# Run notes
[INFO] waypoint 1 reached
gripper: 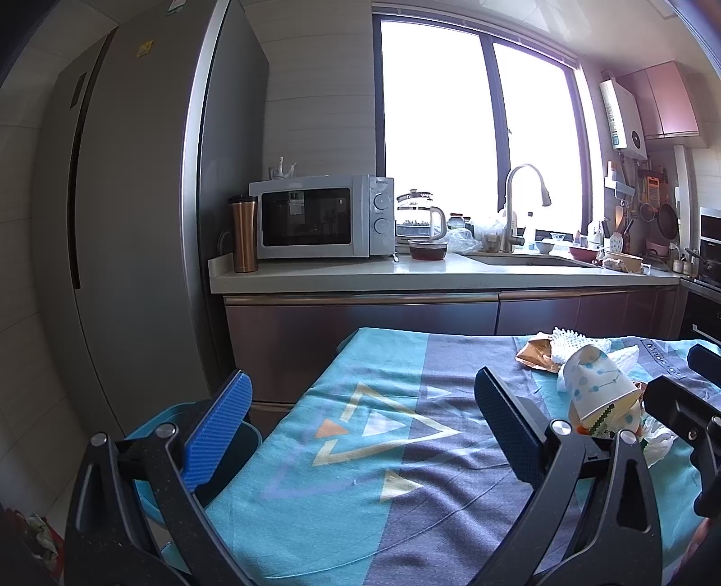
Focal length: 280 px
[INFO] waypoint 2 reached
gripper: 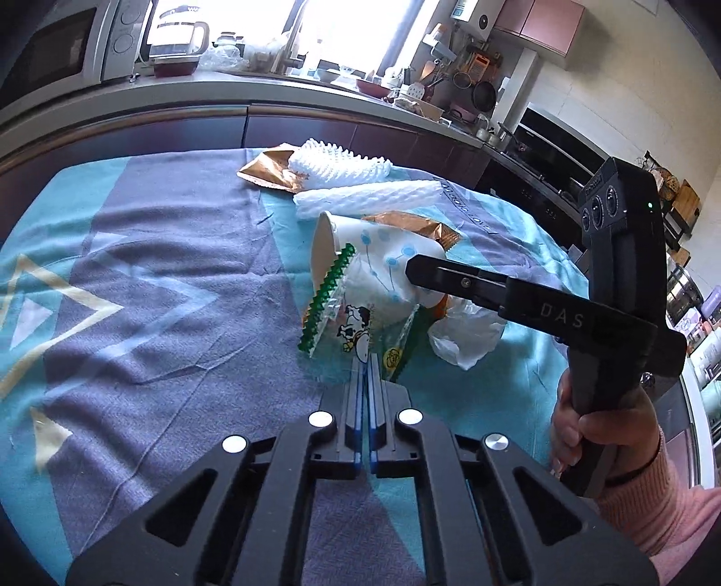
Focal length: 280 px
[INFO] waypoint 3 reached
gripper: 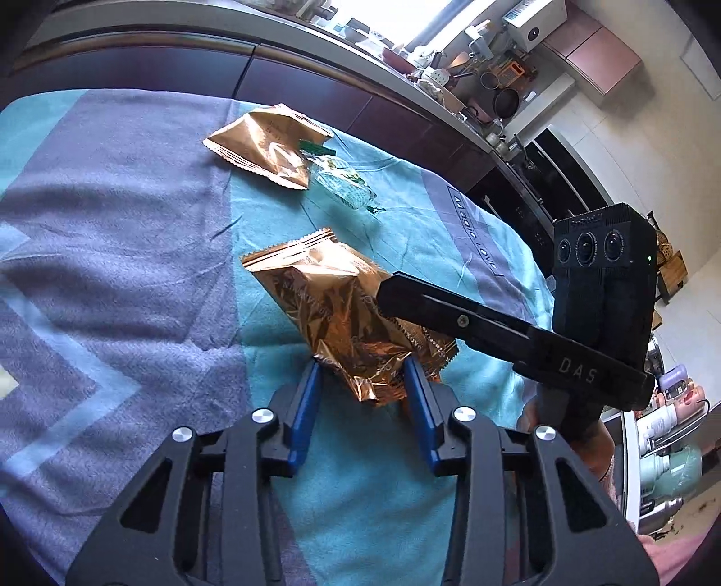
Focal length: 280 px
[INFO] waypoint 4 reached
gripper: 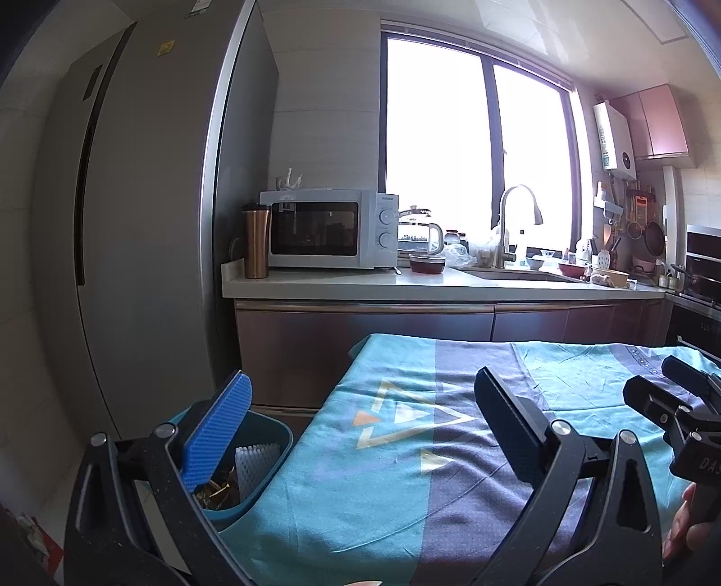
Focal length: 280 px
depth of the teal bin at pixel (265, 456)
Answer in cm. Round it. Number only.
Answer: 32
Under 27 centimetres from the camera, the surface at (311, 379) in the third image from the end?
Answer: Yes
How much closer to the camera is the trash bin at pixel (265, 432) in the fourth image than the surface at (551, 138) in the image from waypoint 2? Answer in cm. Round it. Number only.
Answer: 104
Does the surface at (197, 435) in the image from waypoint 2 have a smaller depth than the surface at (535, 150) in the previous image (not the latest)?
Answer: Yes
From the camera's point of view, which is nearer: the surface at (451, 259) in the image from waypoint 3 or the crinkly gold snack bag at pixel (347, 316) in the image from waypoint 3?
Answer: crinkly gold snack bag at pixel (347, 316) in the image from waypoint 3
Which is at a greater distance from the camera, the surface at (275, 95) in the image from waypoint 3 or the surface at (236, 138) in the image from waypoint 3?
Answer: surface at (275, 95) in the image from waypoint 3
